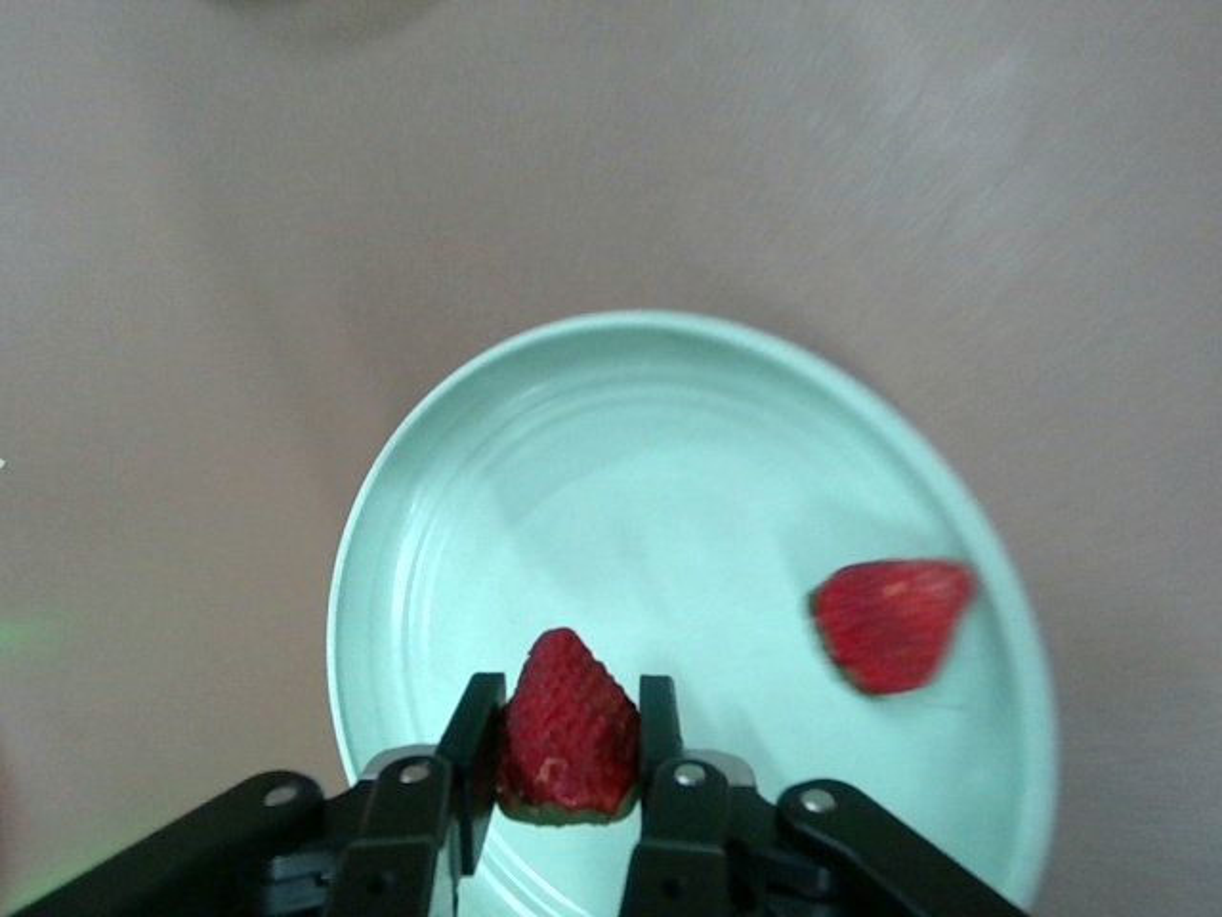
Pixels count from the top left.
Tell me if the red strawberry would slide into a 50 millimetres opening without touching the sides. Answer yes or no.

yes

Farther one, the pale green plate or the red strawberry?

the pale green plate

